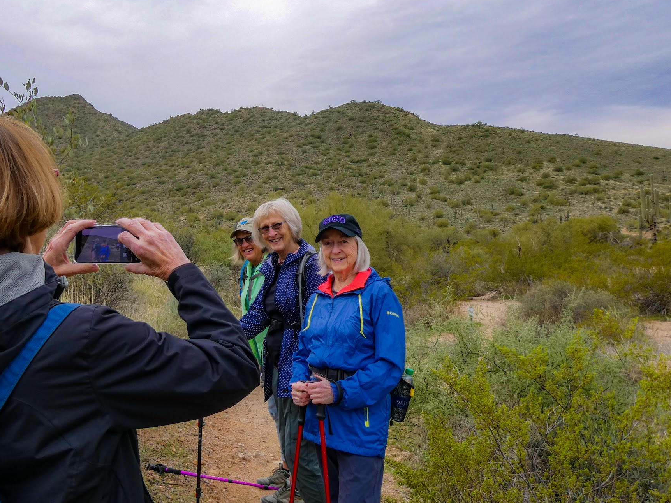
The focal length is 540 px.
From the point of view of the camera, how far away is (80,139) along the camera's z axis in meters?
4.44

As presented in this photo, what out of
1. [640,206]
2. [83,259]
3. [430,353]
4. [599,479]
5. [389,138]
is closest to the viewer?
[83,259]

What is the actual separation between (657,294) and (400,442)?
25.0 ft

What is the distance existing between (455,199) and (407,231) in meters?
13.7

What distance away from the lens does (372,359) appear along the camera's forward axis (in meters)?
2.84

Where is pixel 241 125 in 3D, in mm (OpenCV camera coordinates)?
(-7622, -10146, 43154)

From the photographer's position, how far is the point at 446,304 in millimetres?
9405

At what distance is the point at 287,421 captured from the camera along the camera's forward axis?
3425mm

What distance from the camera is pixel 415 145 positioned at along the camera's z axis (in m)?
36.0

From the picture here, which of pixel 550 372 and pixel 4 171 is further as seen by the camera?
pixel 550 372

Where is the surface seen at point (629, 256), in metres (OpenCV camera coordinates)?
(5.93, 0.10, 11.44)

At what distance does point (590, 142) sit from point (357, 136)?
15.2m

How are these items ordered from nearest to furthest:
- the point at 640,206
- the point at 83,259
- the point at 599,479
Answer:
the point at 83,259 → the point at 599,479 → the point at 640,206

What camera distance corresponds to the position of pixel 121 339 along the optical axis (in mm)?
1047

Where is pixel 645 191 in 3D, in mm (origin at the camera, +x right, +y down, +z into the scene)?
(12164, -2393, 22200)

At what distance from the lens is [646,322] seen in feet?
30.8

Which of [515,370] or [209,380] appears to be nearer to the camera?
[209,380]

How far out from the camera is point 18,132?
1.13 m

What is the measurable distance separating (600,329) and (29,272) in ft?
18.8

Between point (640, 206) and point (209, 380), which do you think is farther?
point (640, 206)

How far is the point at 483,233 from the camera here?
1776cm

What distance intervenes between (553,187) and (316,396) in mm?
27056

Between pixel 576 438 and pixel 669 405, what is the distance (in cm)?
41
